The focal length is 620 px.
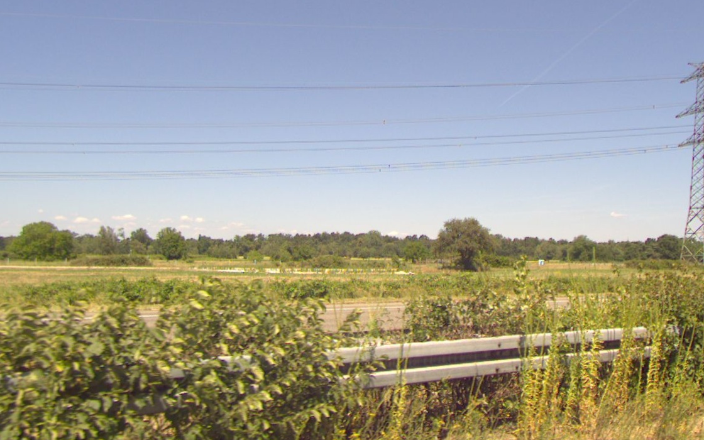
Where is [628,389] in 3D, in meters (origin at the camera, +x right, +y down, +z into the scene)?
(2.79, 1.64, 6.16)

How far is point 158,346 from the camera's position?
3.37 meters

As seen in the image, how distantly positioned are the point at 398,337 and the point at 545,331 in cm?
125

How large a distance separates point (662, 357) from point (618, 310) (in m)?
0.60

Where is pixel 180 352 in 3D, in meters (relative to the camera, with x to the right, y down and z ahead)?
(-0.99, 0.73, 3.55)

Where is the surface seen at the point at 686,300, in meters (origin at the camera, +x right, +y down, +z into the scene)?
(3.52, 0.81, 6.44)

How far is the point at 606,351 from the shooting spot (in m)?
5.70

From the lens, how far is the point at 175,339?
11.7 ft

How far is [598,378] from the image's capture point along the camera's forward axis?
18.5ft

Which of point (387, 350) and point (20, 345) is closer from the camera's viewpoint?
point (20, 345)

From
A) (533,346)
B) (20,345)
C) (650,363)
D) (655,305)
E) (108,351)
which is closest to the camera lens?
(20,345)

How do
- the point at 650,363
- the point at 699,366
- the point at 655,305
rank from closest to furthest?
the point at 650,363
the point at 699,366
the point at 655,305

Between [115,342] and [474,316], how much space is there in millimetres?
2888

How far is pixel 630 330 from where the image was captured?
5750 millimetres

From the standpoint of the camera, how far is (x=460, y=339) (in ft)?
15.7

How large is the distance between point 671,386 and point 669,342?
0.44 metres

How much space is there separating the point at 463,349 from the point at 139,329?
254 centimetres

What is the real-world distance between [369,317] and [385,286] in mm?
23762

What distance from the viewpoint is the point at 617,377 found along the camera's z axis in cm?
567

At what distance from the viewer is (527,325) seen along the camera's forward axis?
517cm

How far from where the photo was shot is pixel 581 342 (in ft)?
16.7

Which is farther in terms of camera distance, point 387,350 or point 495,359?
point 495,359

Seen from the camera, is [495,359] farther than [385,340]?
Yes
